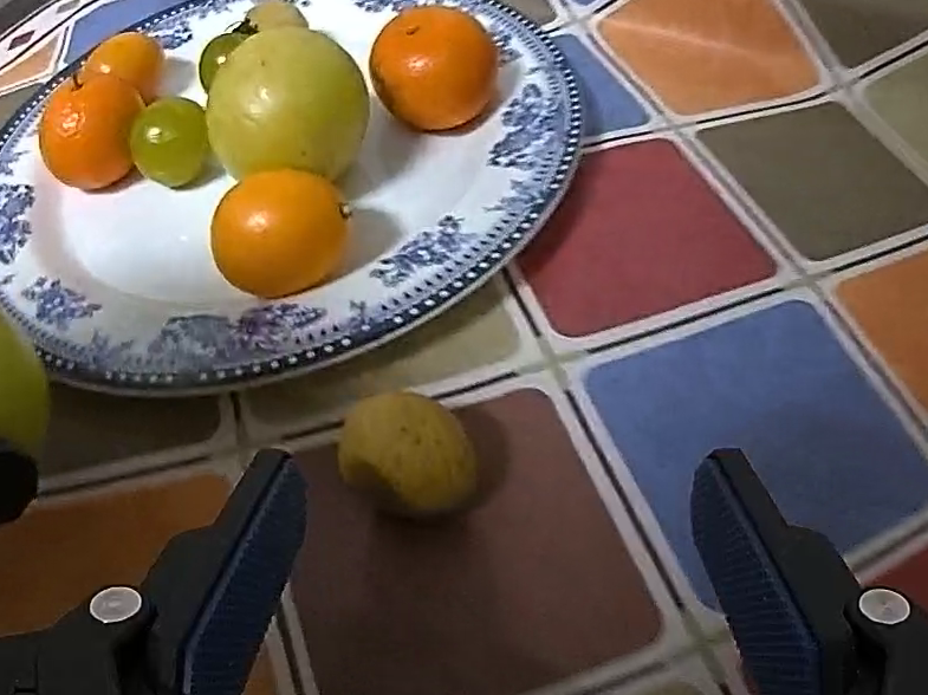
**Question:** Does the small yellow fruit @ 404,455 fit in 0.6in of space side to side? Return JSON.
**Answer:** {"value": false}

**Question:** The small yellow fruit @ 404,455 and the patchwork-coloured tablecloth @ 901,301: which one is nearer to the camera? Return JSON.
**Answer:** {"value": "small yellow fruit"}

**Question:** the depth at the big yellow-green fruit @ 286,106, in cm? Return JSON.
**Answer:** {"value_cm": 18.8}

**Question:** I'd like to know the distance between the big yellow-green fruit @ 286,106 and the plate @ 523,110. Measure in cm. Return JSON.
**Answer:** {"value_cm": 7.8}

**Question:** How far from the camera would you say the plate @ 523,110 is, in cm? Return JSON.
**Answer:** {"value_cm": 23.0}

